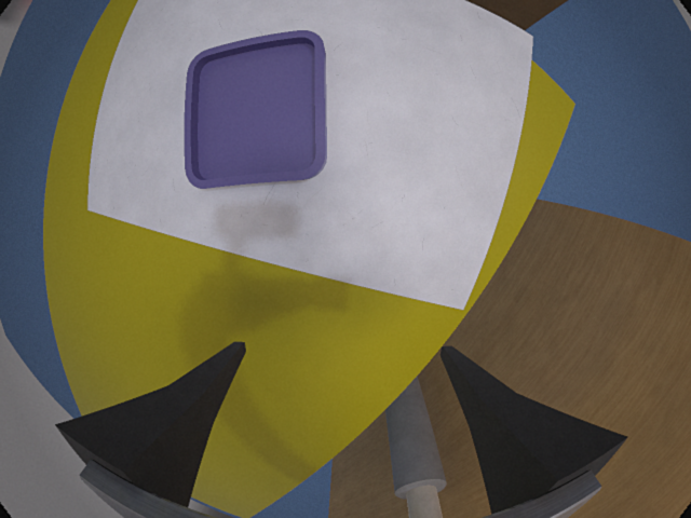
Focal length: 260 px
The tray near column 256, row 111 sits 17.0 cm from the camera.
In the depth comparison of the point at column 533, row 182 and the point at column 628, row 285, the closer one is the point at column 533, row 182.
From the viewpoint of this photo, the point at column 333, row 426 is 27.5 cm away.
